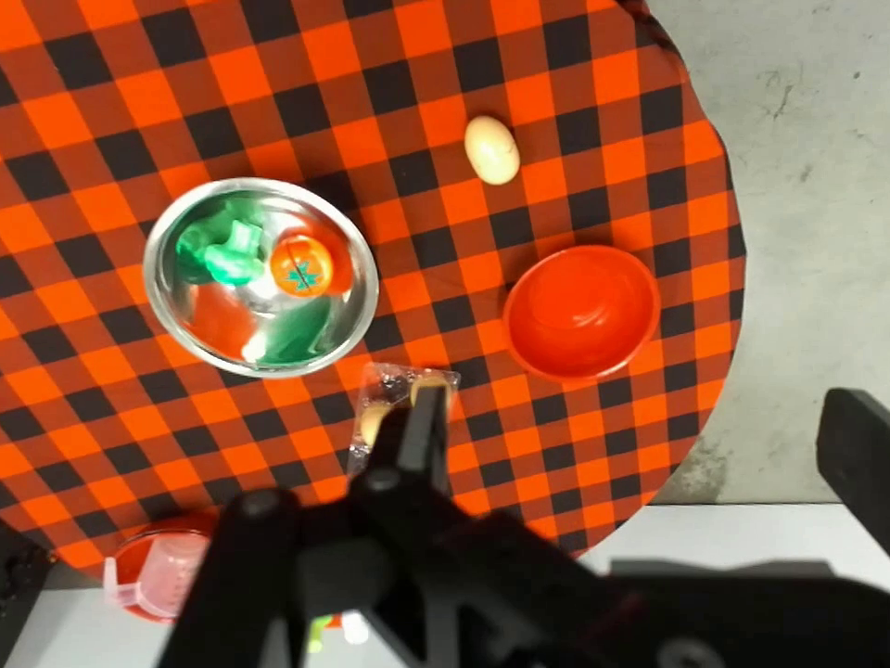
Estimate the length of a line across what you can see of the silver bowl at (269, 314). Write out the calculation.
Actual size ≈ 19.9 cm
Edges: (144, 249), (375, 307)
Size in pixels = √((375 - 144)² + (307 - 249)²) = 238 px
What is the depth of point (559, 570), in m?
0.088
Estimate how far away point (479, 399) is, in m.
0.786
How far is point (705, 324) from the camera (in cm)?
76.4
